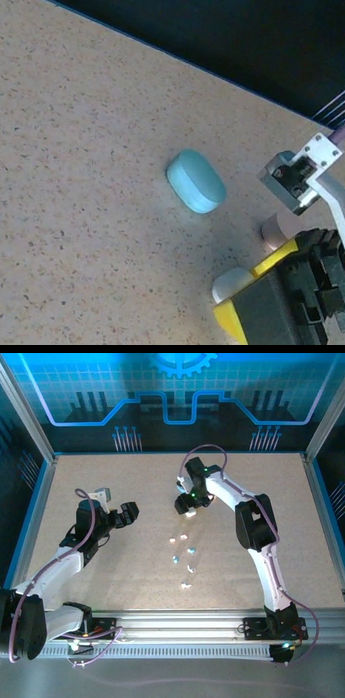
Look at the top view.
**Question:** open gripper how much for the pale blue pebble-shaped case near (196, 181)?
Options: 0.057 meters | 0.081 meters | 0.114 meters | 0.162 meters
**Answer:** 0.057 meters

